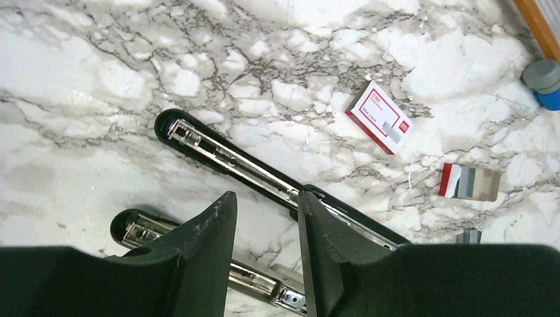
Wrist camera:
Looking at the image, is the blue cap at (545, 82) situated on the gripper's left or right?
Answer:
right
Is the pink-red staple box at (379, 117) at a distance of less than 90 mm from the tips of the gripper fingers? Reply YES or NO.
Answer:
NO
